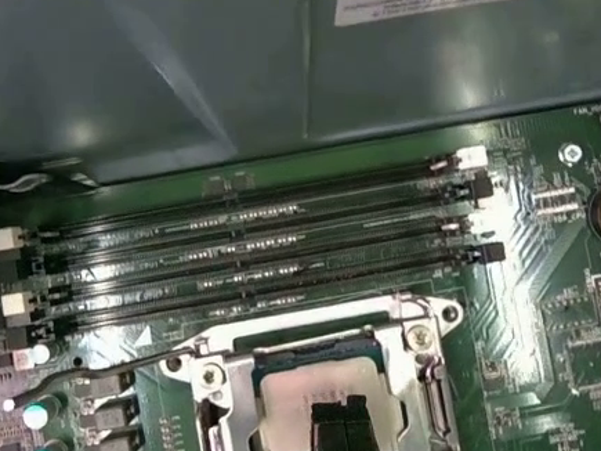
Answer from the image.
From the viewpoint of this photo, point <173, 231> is 18.5 centimetres away.
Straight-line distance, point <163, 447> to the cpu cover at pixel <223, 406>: 2.6 centimetres.
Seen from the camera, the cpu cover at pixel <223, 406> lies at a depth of 18.1 centimetres.
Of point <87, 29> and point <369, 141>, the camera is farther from point <369, 141>.
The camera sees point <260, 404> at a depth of 17.7 centimetres.
